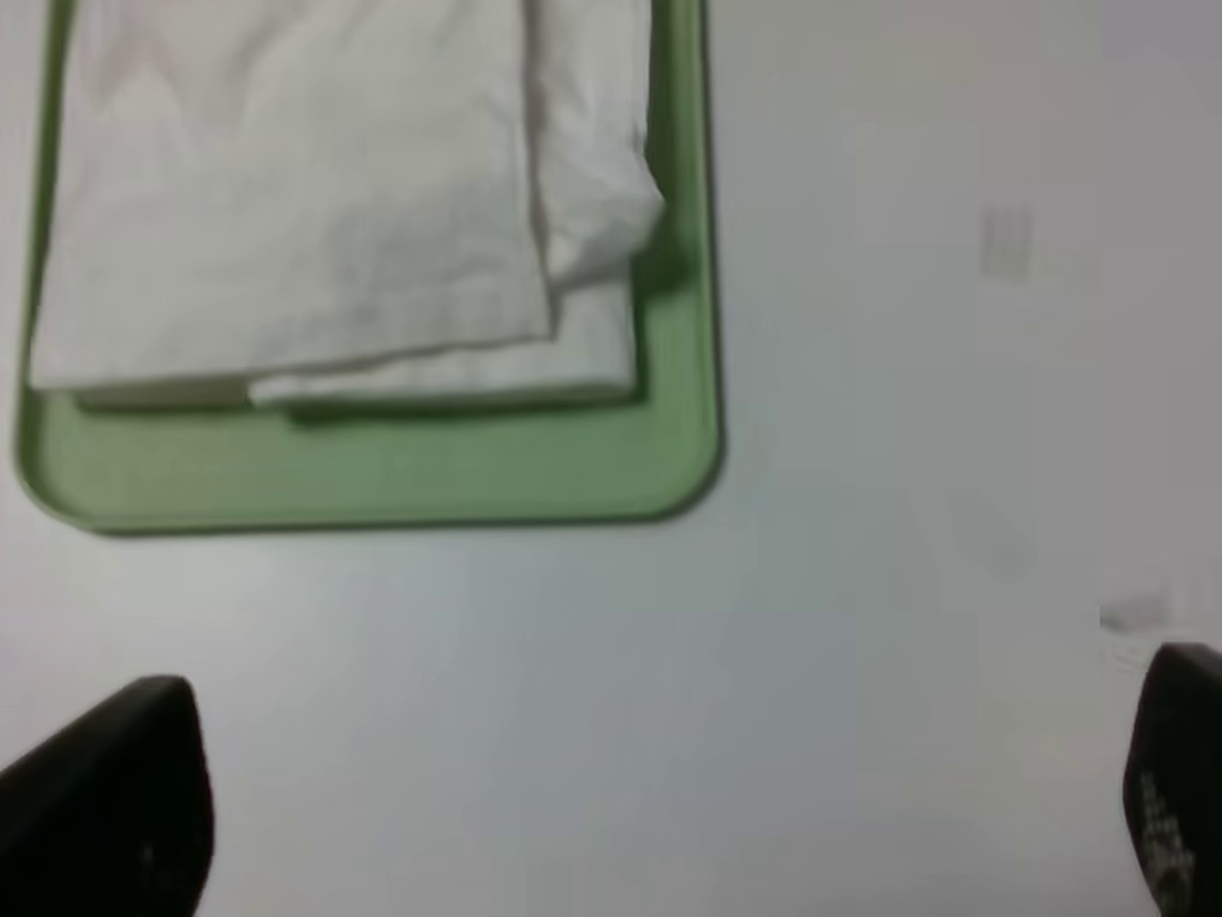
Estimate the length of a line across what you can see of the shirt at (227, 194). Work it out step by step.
True size: about 18.7 cm
Edge pixels: (58, 194), (531, 194)
Apparent size = 531 - 58 = 473 px
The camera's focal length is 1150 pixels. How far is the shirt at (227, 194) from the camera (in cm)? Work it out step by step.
Depth = focal length * true size / apparent size = 1150 * 18.7 / 473 = 45.5 cm
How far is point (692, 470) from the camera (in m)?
0.43
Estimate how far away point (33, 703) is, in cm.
42.2
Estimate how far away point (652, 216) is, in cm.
43.9
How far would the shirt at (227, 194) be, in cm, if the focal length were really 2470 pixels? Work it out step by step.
Depth = focal length * true size / apparent size = 2470 * 18.7 / 473 = 97.7 cm
